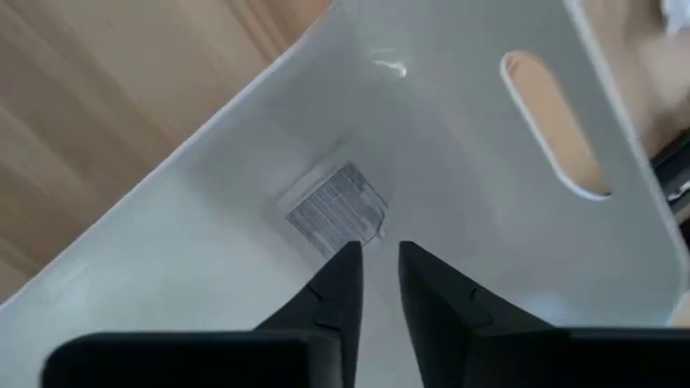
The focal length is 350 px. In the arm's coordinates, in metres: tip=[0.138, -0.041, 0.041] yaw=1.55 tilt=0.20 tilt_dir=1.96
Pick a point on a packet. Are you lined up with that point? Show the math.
Packet: pixel (336, 207)
Going straight down, the gripper lands at: (353, 204)
Error right in the picture ≈ -0.008 m
Error up in the picture ≈ 0.000 m
Picture right, in the arm's axes = (cos(yaw), sin(yaw)) = (cos(1.55), sin(1.55)) = (0.021, 1.000)
Picture up, in the arm's axes = (-sin(yaw), cos(yaw)) = (-1.000, 0.021)
Move = error right × picture right + error up × picture up = -0.008 × (0.021, 1.000) + 0.000 × (-1.000, 0.021) = (0.000, -0.008) m
Target = tip + move = (0.138, -0.041) + (0.000, -0.008) = (0.138, -0.049) m
Distance to move = √(0.000² + (-0.008)²) = 0.008 m
Lined up (within 0.02 m)? 0.008 < 0.02, so yes
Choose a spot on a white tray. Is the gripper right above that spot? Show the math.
White tray: pixel (453, 216)
Going straight down, the gripper lands at: (353, 204)
Error right in the picture ≈ 0.051 m
Error up in the picture ≈ -0.009 m
Picture right, in the arm's axes = (cos(yaw), sin(yaw)) = (cos(1.55), sin(1.55)) = (0.021, 1.000)
Picture up, in the arm's axes = (-sin(yaw), cos(yaw)) = (-1.000, 0.021)
Move = error right × picture right + error up × picture up = 0.051 × (0.021, 1.000) + (-0.009) × (-1.000, 0.021) = (0.010, 0.051) m
Target = tip + move = (0.138, -0.041) + (0.010, 0.051) = (0.148, 0.010) m
Distance to move = √(0.010² + 0.051²) = 0.052 m
Lined up (within 0.02 m)? 0.052 ≥ 0.02, so no
